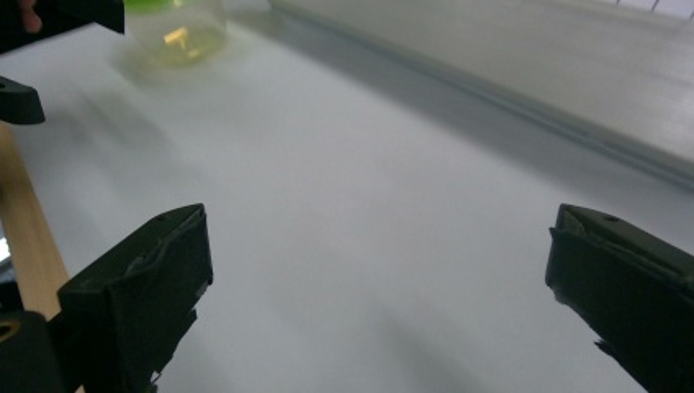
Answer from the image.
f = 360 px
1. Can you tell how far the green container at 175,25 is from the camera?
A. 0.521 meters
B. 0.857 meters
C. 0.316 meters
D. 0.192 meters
C
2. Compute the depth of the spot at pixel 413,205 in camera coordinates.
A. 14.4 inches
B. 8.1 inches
B
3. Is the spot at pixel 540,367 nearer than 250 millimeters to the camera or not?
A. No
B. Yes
B
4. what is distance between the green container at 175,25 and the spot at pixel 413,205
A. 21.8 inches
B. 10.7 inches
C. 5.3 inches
B
